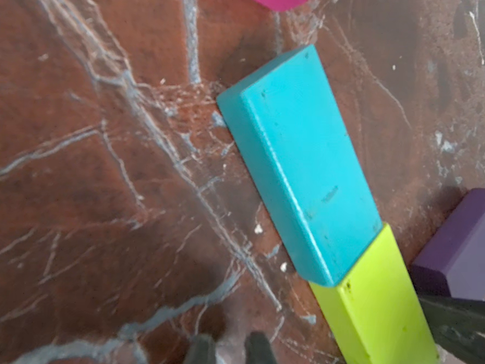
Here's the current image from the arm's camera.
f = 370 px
width of the teal block in scene: 31 millimetres
real length of the teal block: 62 millimetres
